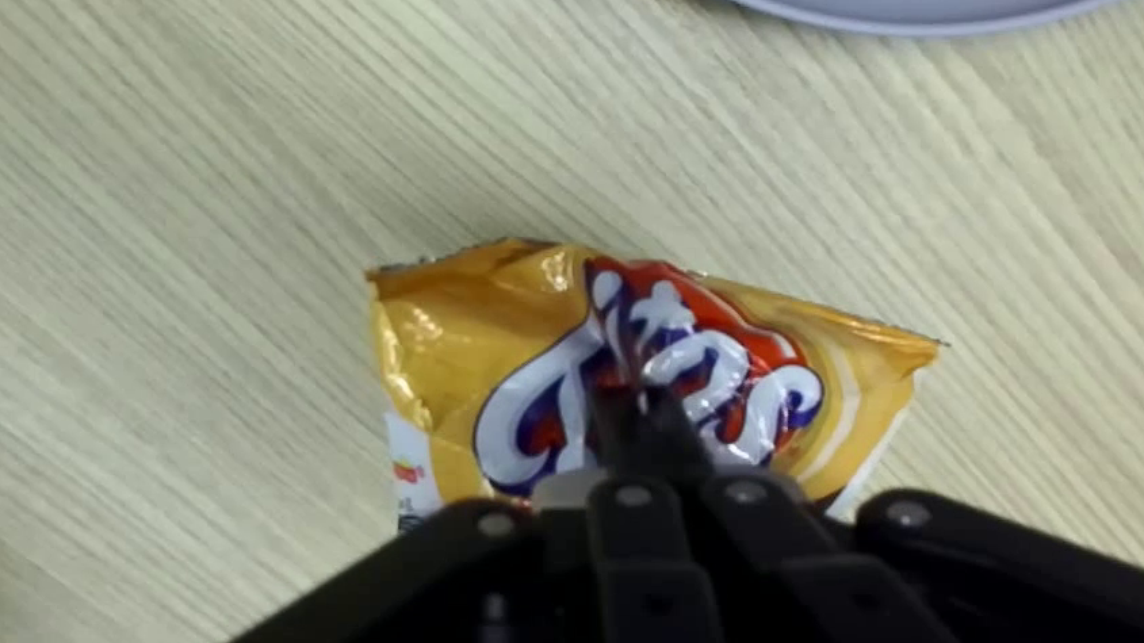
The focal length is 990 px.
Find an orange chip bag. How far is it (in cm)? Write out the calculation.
Location: (520, 320)
Endpoints: (383, 386), (923, 365)
Size in pixels = √((923 - 383)² + (386 - 365)²) = 540 px
Physical size ≈ 9.7 cm
Depth = focal length · physical size / size in pixels = 990 · 9.7 / 540 = 17.8 cm
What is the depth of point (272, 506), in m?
0.281
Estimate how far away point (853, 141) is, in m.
0.259
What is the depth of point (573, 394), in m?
0.173
